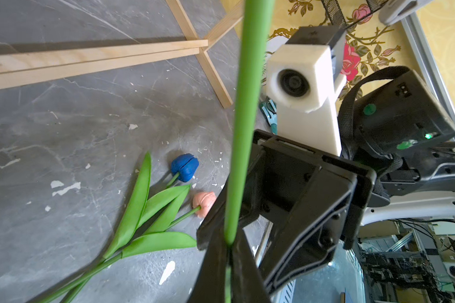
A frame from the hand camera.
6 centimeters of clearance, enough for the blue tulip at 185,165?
Yep.
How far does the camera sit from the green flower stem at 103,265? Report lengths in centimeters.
Approximately 19.7 centimeters.
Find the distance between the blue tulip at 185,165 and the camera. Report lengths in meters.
Approximately 0.288 meters.
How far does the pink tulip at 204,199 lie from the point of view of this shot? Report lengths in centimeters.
Approximately 29.8 centimeters.
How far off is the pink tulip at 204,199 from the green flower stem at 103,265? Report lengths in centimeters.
Approximately 13.9 centimeters.
